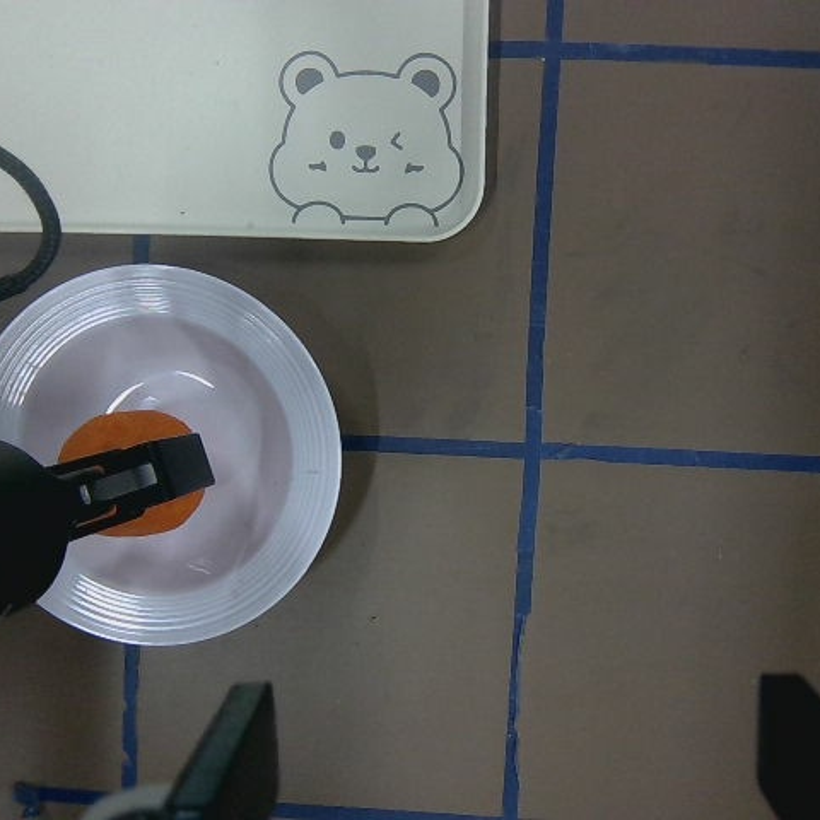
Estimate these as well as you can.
[request] The gripper tips — how far from the tray located at x=222, y=118? Measure in cm.
[reply] 42.0 centimetres
